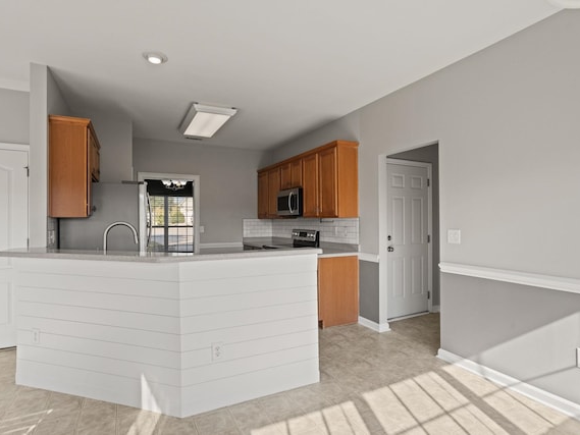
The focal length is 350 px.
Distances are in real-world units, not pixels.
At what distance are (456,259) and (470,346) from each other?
74cm

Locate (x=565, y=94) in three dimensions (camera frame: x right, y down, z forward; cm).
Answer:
(181, -81, 228)

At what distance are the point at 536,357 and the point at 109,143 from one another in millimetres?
4972

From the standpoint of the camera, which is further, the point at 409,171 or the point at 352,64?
the point at 409,171

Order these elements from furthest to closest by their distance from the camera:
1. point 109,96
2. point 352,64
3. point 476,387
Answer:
point 109,96, point 352,64, point 476,387

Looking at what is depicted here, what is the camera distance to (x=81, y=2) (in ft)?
7.40

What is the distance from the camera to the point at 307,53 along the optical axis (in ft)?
9.60

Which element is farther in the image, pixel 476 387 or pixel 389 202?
pixel 389 202

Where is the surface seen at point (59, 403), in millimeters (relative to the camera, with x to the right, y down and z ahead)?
(-1589, 1288, 2487)

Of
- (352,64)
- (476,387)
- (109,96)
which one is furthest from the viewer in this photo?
(109,96)

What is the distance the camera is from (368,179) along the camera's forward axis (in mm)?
4212

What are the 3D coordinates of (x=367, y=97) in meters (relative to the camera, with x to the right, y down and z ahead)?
(0.87, -1.35, 3.95)

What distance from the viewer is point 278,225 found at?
662 centimetres

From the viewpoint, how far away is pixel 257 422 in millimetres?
2226

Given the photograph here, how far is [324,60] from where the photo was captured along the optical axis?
3052mm

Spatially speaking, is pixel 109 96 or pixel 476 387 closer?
pixel 476 387

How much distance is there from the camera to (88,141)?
3400mm

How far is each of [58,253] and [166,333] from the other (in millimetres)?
1027

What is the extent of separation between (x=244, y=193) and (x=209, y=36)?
407 cm

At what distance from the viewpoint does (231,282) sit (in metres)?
2.47

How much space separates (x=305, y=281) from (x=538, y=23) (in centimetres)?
247

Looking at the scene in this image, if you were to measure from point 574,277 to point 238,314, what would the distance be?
2.21 meters

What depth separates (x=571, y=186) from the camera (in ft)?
7.36
